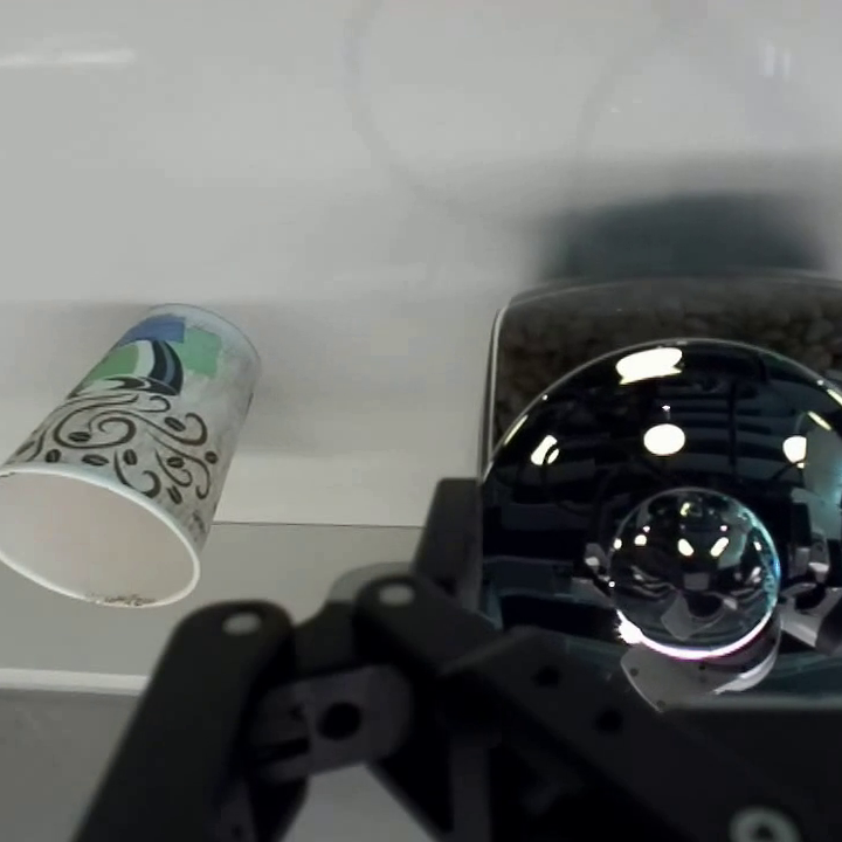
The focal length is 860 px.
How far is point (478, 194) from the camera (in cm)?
33.5
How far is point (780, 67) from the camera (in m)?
0.289
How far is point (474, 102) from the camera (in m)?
0.309
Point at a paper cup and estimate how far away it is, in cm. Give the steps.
Location: (89, 512)
Opposite edges: (38, 583), (258, 360)
Apparent size = √((258 − 38)² + (583 − 360)²) = 313 px
Real size ≈ 13.1 cm
Depth = focal length × real size ÷ apparent size = 860 × 13.1 ÷ 313 = 36.0 cm
